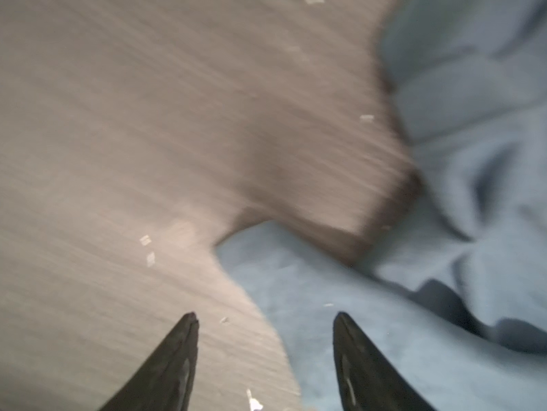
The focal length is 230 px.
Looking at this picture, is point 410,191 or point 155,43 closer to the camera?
point 155,43

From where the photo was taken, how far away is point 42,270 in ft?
0.414

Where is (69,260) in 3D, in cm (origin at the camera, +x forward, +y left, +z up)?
(12.6, 11.7, -2.9)

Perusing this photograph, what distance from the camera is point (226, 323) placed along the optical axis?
0.143 meters

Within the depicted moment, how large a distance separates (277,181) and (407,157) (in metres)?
0.068

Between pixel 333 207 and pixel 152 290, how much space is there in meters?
0.115

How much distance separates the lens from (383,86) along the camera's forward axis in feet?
0.372

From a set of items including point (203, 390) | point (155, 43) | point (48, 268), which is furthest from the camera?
point (203, 390)

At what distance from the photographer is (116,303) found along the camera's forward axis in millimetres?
135

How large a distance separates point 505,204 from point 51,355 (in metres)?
0.270

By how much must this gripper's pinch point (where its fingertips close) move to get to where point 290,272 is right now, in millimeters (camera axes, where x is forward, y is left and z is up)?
(37, -15, 13)

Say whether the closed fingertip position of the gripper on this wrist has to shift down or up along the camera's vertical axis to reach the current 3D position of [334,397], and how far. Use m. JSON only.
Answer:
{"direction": "down", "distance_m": 0.064}

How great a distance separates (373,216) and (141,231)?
0.424 feet

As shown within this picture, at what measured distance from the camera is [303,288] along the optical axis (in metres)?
0.133

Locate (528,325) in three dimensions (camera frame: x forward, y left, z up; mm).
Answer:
(149, -153, -67)

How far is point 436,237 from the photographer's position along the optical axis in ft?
0.394

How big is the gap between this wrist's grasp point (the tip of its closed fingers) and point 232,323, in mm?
56

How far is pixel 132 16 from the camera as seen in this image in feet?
0.322

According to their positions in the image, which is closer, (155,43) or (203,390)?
(155,43)

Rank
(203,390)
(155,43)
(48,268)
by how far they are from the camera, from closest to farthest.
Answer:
(155,43) < (48,268) < (203,390)

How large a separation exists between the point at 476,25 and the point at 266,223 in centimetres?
13.0

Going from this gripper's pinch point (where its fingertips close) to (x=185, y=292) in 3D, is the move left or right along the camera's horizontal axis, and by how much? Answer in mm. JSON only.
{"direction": "left", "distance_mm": 47}

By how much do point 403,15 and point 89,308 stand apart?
222 millimetres

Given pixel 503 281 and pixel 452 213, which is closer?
pixel 452 213

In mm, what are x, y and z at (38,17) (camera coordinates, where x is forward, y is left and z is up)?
(96, 107, 80)

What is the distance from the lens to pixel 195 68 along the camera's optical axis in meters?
0.105

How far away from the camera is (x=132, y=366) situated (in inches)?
5.79
